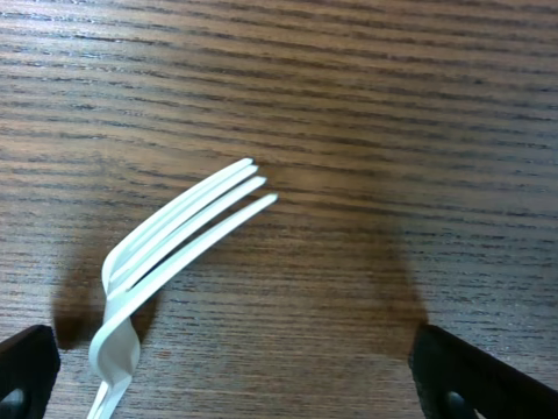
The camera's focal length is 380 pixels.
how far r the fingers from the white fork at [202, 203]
Measured from the fingertips, the white fork at [202, 203] is 3.7 cm away.
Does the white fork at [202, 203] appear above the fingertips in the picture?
Yes.
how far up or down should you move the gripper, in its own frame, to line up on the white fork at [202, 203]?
For the arm to point straight at the white fork at [202, 203], its up/down shift in the gripper frame is 3.6 cm up.
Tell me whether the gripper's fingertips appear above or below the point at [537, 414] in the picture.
The gripper's fingertips appear above the point at [537, 414] in the picture.
